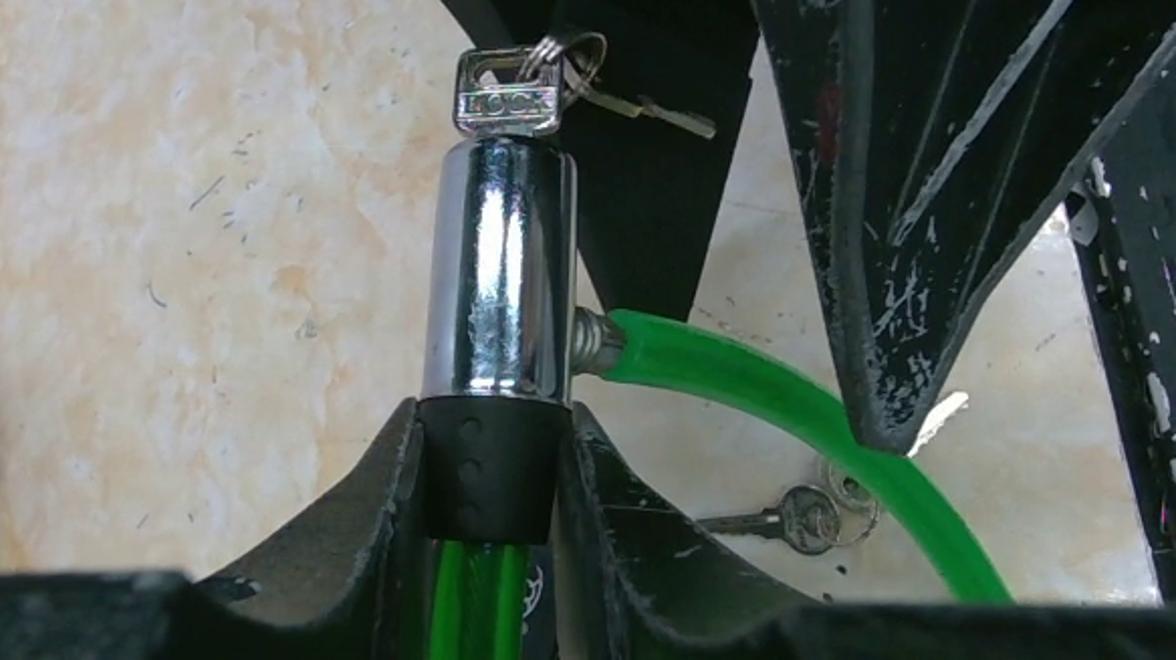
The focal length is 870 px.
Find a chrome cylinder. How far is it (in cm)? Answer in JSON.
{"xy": [499, 327], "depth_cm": 11.9}
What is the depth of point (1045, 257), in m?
0.233
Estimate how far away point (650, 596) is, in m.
0.071
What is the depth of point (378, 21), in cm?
38.0
